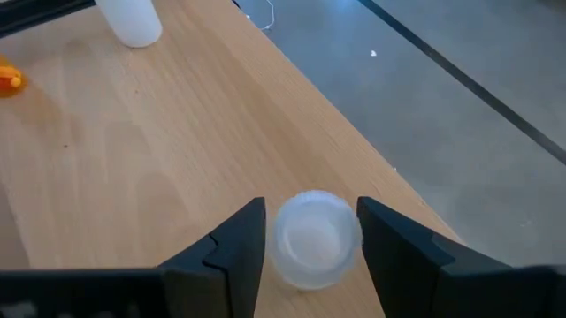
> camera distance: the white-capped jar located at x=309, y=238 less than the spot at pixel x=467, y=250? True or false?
false
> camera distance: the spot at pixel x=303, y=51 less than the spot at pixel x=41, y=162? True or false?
false
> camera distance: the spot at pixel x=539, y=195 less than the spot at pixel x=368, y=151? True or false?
false
